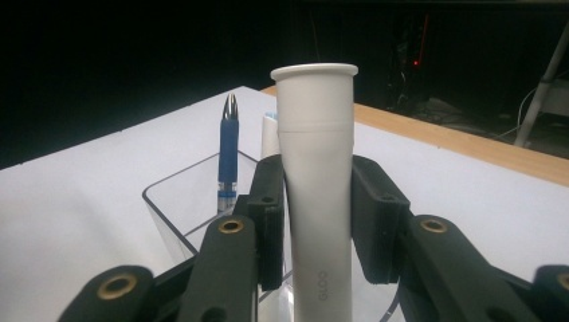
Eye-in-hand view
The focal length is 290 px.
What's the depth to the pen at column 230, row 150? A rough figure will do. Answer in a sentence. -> Relative to the camera, the pen at column 230, row 150 sits at a depth of 175 mm.
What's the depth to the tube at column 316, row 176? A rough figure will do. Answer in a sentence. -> Relative to the camera, the tube at column 316, row 176 sits at a depth of 82 mm.
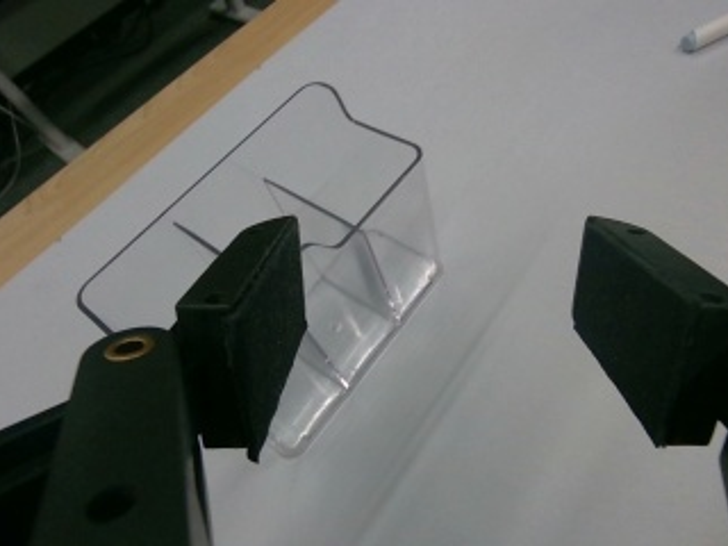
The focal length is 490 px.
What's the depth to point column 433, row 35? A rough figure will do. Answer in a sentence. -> Relative to the camera, point column 433, row 35 sits at a depth of 384 mm.
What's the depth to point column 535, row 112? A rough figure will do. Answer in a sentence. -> Relative to the camera, point column 535, row 112 sits at a depth of 312 mm.
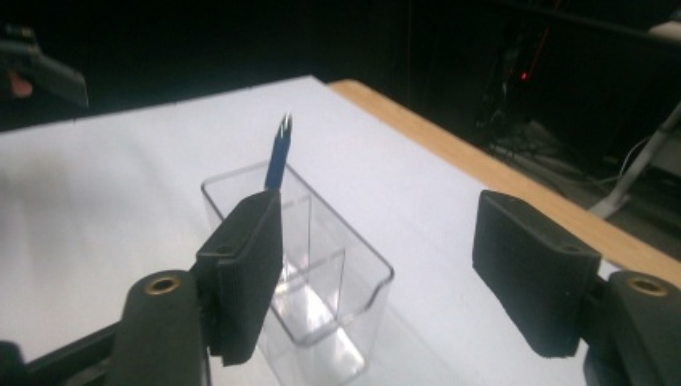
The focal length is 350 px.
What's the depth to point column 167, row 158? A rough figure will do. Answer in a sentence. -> Relative to the camera, point column 167, row 158 sits at a depth of 416 mm.
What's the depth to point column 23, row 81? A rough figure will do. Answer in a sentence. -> Relative to the camera, point column 23, row 81 sits at a depth of 264 mm.
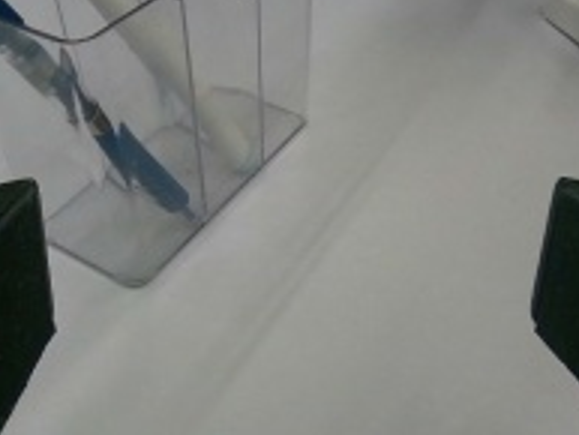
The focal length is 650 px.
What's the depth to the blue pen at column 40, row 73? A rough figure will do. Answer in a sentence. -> Relative to the camera, the blue pen at column 40, row 73 sits at a depth of 187 mm.
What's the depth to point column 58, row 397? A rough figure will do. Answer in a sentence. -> Relative to the camera, point column 58, row 397 sits at a depth of 206 mm.
